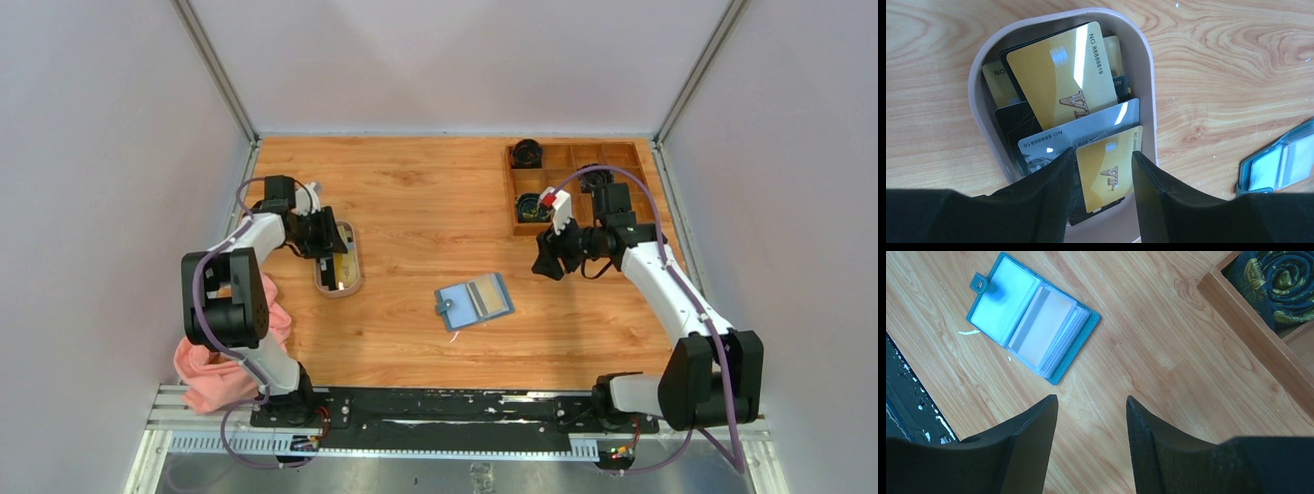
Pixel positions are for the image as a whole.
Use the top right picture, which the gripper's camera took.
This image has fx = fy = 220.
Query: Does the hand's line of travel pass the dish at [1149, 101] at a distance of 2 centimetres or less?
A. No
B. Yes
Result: A.
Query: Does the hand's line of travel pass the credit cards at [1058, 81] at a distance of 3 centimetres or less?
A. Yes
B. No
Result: B.
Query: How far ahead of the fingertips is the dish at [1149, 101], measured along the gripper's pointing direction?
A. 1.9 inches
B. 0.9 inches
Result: B.
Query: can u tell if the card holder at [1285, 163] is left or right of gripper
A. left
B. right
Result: B.
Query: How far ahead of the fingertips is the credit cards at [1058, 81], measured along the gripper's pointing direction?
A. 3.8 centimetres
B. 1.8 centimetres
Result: B.
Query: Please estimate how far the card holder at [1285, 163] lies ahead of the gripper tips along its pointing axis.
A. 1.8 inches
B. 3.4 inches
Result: B.
